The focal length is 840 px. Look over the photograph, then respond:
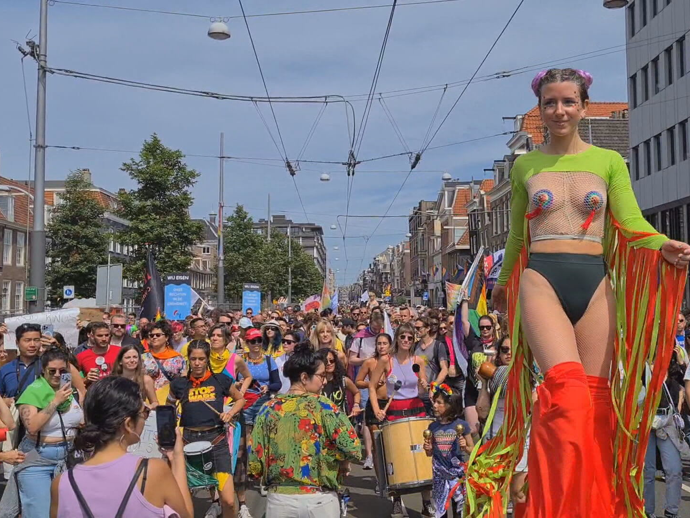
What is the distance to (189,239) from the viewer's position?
34.2 m

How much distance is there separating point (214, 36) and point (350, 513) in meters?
10.8

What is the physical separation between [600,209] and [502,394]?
8.94ft

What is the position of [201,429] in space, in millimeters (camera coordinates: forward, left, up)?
(7319, 1234, -1464)

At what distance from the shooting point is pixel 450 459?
700 centimetres

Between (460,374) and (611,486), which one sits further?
(460,374)

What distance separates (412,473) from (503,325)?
9.57 ft

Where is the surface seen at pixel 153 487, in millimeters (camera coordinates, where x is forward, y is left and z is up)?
(3521, 787, -939)

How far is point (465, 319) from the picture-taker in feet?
35.0

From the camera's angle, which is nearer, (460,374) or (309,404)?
(309,404)

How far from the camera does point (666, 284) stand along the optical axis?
12.3ft

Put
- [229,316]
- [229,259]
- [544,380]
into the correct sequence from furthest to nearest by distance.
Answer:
[229,259], [229,316], [544,380]

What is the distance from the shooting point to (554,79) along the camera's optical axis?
3954 millimetres

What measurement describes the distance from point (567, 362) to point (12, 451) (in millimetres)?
3686

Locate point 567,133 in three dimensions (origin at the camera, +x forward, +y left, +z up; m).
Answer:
(3.98, -1.06, 0.60)

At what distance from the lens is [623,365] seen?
3867mm

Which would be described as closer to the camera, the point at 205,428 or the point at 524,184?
the point at 524,184

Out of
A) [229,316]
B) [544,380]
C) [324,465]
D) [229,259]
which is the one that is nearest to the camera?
[544,380]

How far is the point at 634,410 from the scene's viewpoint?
3.80 m

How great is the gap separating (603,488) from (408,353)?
5796mm

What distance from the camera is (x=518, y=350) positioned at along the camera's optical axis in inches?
164

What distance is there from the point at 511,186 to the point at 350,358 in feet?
25.3

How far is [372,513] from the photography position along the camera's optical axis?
323 inches
